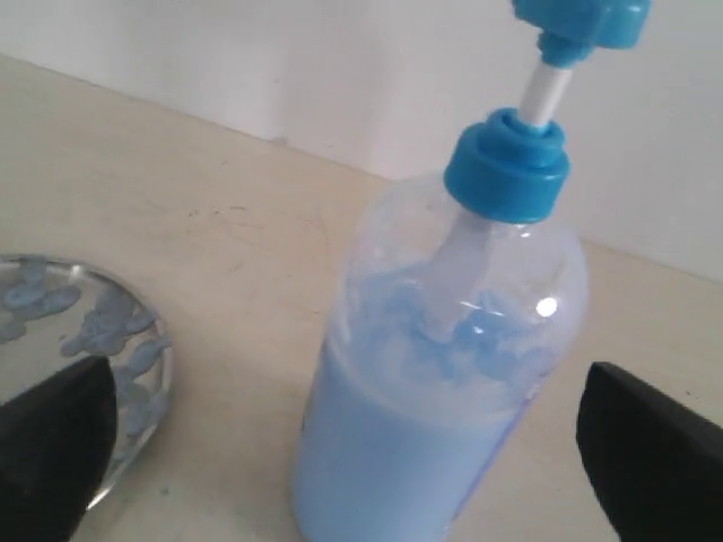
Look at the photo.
- the spot at (678, 320) or the spot at (433, 491) nearer to camera
- the spot at (433, 491)
- the depth at the spot at (382, 424) in centimetres?
- around 18.5cm
- Say whether the spot at (525, 124) is located less than 8cm from the camera that shot this. Yes or no?
- no
- Report the depth value at the spot at (703, 52). I need it in centimetres.
- around 41.7cm
- Report the depth value at the spot at (698, 472). I need it in centimetres.
- around 8.4cm
- What distance is the spot at (463, 148) from the camera at in centimetres?
- around 16.0cm
- What's the distance between the spot at (698, 472) and the spot at (678, 320) in centimetres?
- around 42.9cm
